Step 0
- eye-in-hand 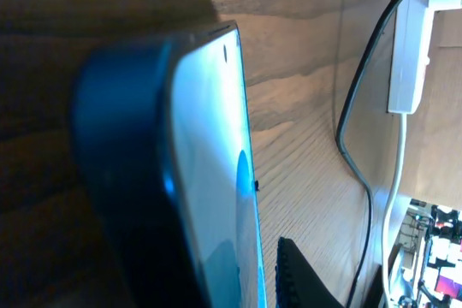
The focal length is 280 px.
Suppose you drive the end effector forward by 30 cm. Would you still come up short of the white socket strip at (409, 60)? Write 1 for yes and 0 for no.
0
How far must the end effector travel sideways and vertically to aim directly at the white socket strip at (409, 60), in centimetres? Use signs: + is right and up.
[+15.1, +3.6]
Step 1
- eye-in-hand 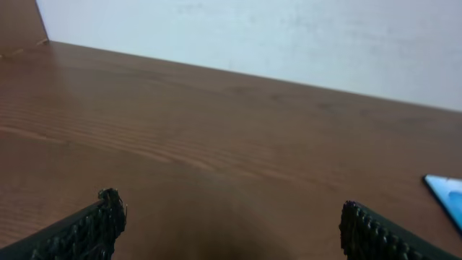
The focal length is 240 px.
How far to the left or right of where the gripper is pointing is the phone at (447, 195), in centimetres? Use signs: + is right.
+31.6
